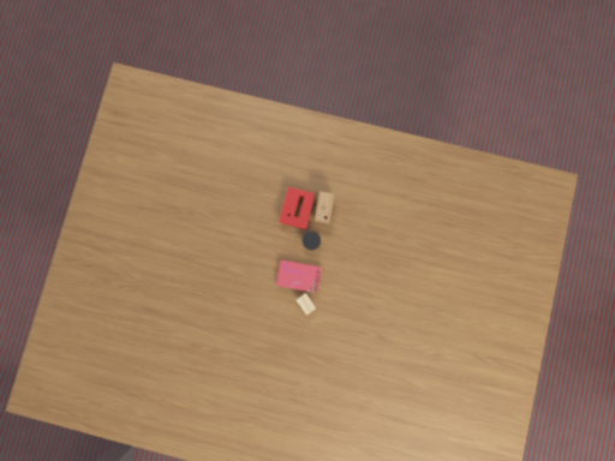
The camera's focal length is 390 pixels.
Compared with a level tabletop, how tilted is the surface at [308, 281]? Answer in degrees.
0
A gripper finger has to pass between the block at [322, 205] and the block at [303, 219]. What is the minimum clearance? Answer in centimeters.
1.0
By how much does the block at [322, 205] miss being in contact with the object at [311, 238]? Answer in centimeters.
2.9
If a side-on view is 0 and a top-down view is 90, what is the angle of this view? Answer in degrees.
85
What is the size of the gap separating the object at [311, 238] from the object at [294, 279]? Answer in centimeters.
3.9
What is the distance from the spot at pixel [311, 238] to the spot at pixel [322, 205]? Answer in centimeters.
8.9
